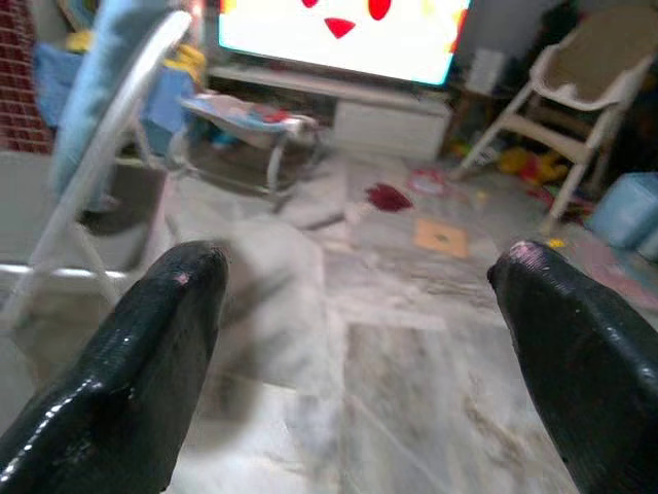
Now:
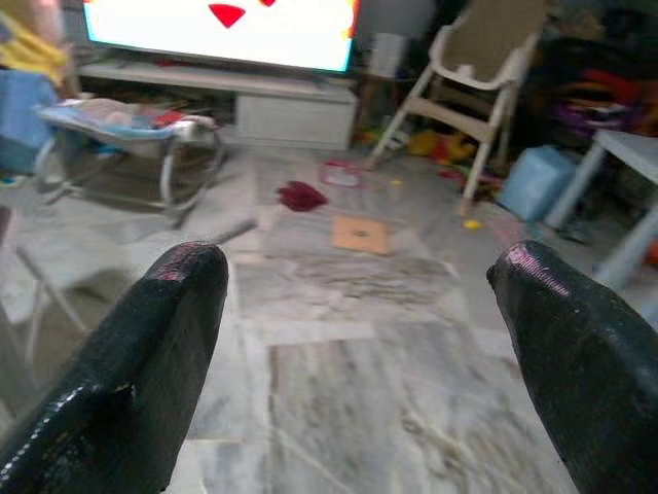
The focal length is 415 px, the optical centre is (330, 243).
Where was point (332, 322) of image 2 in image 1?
[408, 312]
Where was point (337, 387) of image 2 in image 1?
[407, 368]
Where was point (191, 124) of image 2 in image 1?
[299, 121]
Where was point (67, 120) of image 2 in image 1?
[202, 110]
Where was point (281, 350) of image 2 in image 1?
[359, 328]
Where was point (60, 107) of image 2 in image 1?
[195, 99]
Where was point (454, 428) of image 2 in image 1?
[515, 425]
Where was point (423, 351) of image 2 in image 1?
[492, 351]
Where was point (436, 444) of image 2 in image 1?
[496, 434]
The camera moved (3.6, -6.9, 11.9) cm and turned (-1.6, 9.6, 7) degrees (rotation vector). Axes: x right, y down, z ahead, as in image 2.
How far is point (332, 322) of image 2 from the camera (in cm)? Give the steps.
Same point in image 1: (408, 312)
Lens distortion: small
Corrected for the turn = (408, 312) rotated by (1.6, -9.6, -7) degrees = (344, 293)
Disparity in y = 293 - 322 = -29 px
Pixels from centre = 293 - 243 = 50 px
Depth = (focal length * move down - pixels from centre * move ahead) / disparity = (415 * (-6.9) - 50 * 11.9) / (-29) = (-2863.5 - 595) / (-29) = -3458.5 / (-29) = 119.3 cm
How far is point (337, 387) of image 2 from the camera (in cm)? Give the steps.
Same point in image 1: (407, 368)
Lens distortion: small
Corrected for the turn = (407, 368) rotated by (1.6, -9.6, -7) degrees = (350, 347)
Disparity in y = 347 - 387 = -40 px
Pixels from centre = 347 - 243 = 104 px
Depth = (focal length * move down - pixels from centre * move ahead) / disparity = (415 * (-6.9) - 104 * 11.9) / (-40) = (-2863.5 - 1237.6) / (-40) = -4101.1 / (-40) = 102.5 cm
